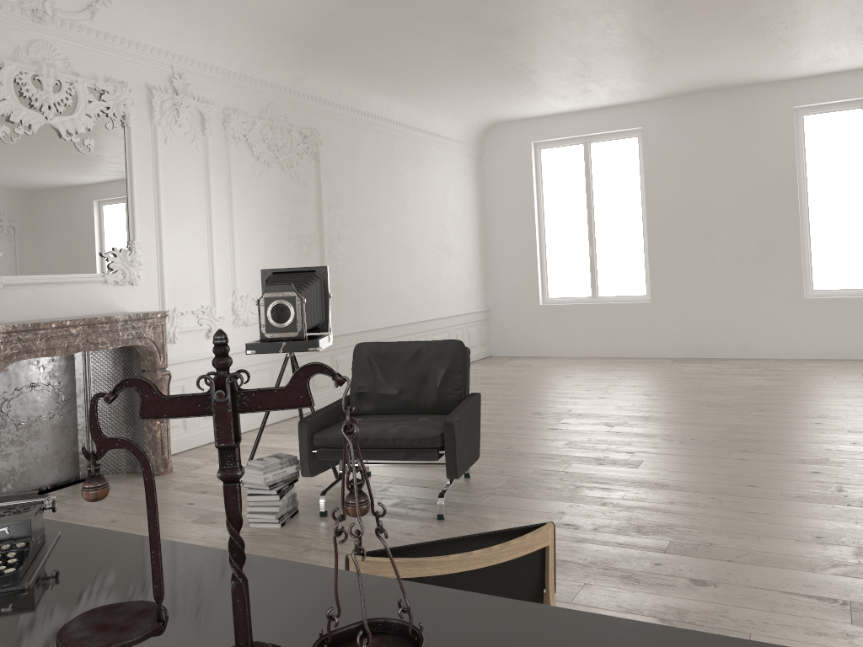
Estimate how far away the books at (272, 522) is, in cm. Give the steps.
Edges: (248, 523), (298, 512)
Real span ≈ 30.7 cm
Span in the image = √((298 − 248)² + (523 − 512)²) = 51 px
Focal length ≈ 740 px
Distance = focal length × real span / span in the image = 740 × 30.7 / 51 = 445.5 cm
